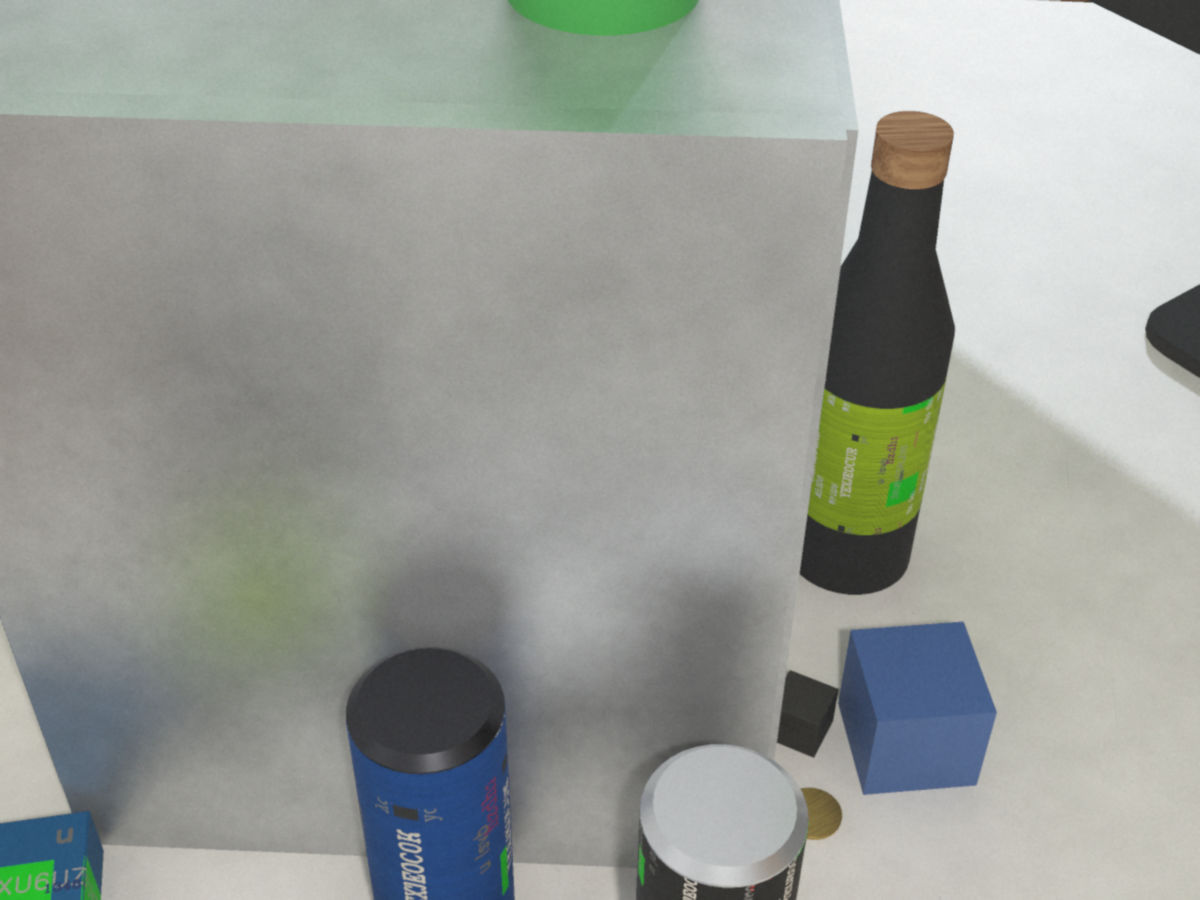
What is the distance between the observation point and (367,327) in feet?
1.504

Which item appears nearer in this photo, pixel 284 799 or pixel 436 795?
pixel 436 795

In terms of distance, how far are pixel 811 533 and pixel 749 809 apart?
25.3cm

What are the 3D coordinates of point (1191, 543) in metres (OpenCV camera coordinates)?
(0.288, 0.045, 0.774)

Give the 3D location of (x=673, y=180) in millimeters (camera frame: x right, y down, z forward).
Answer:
(19, -71, 421)

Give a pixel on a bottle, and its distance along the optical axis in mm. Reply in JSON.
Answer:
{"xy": [883, 368], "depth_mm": 656}

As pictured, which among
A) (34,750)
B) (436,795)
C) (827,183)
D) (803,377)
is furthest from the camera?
(34,750)

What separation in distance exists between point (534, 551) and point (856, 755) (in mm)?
222

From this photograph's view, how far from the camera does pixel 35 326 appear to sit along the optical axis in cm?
46.4

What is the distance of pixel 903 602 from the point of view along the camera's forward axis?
29.28 inches

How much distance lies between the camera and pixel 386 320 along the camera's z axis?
456 millimetres

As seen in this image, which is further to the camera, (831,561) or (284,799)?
(831,561)

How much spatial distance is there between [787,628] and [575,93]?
8.22 inches

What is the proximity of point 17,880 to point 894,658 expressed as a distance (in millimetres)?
353

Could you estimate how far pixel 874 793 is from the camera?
2.175 ft

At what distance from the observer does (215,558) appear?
0.526 meters

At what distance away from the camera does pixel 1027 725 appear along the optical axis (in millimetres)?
691

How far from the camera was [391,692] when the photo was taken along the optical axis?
530 mm
